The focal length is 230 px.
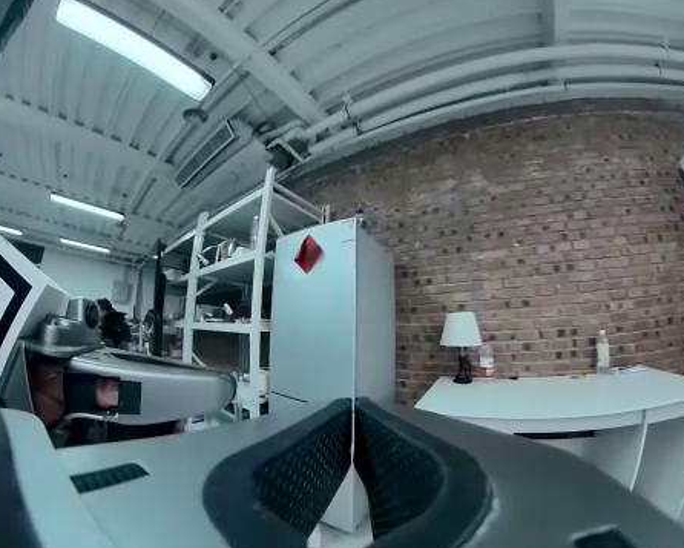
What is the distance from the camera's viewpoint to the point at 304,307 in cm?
107.7

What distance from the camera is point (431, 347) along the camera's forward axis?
50.74 inches

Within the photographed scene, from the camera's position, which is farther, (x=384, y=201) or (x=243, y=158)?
(x=243, y=158)

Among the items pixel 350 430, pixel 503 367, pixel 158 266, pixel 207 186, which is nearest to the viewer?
pixel 350 430

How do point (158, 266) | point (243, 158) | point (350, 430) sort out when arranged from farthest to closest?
point (243, 158) → point (158, 266) → point (350, 430)

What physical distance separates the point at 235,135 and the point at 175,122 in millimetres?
814

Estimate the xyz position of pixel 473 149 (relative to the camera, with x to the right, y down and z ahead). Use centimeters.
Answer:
(89.8, -87.2, 136.8)

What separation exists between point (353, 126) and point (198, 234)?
61.30 inches

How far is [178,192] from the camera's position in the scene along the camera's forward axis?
2.916 metres

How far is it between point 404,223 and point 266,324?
1.099m

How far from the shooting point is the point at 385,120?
152.1 cm

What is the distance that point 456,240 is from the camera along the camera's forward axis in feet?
4.372

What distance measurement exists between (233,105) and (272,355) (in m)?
2.121

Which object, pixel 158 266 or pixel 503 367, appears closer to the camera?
pixel 503 367

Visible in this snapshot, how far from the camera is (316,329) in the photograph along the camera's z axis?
1.016 metres

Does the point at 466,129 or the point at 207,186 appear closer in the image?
the point at 466,129

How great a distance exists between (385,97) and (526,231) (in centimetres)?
123.8

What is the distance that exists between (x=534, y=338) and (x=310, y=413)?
1.404m

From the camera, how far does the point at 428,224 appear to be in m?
1.448

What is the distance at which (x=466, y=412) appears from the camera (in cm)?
64.5

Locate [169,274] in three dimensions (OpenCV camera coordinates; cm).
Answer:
(-196.3, -1.5, 231.2)

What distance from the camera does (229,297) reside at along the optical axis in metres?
2.407

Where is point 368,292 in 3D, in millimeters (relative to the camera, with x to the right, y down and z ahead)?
(125, 86, 1073)
